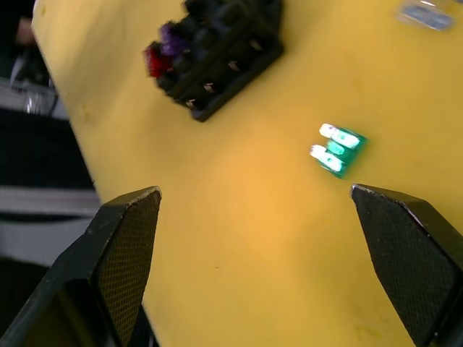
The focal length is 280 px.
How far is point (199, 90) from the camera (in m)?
0.17
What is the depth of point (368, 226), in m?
0.09
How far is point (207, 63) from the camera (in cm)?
15.3
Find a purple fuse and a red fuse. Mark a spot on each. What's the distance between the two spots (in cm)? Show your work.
Purple fuse: at (174, 43), depth ≈ 15.6 cm
Red fuse: at (158, 63), depth ≈ 16.2 cm
Difference across the image ≈ 1.4 cm
Depth difference = 16.2 - 15.6 = 0.6 cm
Straight-line distance = sqrt(difference across the image^2 + depth difference^2) = sqrt(1.4^2 + 0.6^2) = 1.5 cm
